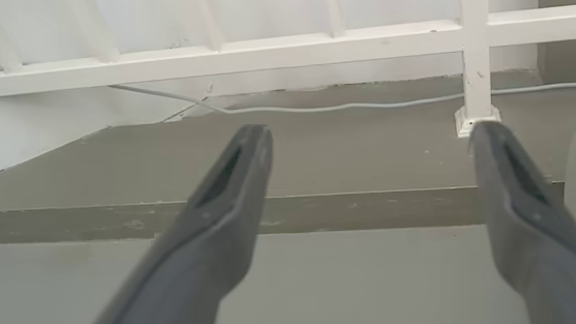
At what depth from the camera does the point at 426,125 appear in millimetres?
840

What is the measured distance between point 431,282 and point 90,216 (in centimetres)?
56.1

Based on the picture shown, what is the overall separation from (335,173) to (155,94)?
40.3 centimetres

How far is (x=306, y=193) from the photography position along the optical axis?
2.535 feet

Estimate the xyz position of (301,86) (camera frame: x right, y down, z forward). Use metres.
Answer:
(0.031, -0.160, 1.073)

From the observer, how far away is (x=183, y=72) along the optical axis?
2.773ft

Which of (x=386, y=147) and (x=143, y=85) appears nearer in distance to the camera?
(x=386, y=147)

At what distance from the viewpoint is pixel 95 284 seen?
2.765ft

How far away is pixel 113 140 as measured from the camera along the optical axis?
3.466 feet

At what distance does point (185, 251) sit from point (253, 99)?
995 mm

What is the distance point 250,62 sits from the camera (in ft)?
2.620

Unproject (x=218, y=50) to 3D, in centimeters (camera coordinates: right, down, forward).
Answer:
(-11.0, -17.8, 81.1)

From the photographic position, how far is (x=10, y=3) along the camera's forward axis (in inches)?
35.97

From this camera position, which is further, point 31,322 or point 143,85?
point 143,85

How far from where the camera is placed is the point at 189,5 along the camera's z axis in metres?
1.044

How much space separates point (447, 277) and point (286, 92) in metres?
0.530

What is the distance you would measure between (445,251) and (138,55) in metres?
0.585

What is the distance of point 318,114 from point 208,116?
0.763 ft

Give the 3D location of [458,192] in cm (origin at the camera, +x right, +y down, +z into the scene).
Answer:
(24.2, 4.4, 70.4)

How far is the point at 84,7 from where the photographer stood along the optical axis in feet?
2.682
